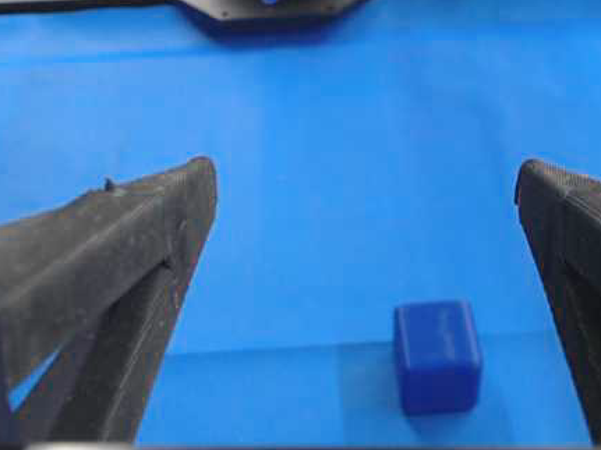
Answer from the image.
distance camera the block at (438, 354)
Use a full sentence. The block at (438, 354) is at a depth of 41.3 cm.
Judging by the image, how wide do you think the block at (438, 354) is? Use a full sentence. The block at (438, 354) has a width of 3.9 cm.
